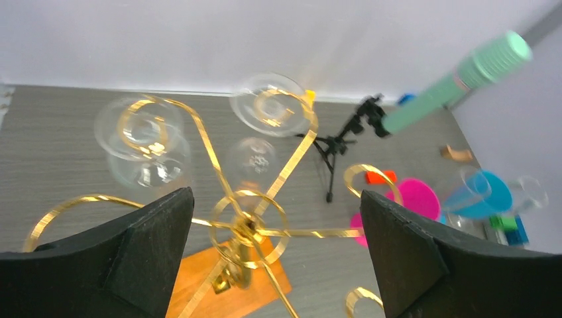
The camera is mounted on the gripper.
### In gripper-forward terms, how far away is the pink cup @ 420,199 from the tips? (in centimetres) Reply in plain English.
Approximately 18 cm.

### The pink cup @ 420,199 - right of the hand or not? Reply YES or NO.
YES.

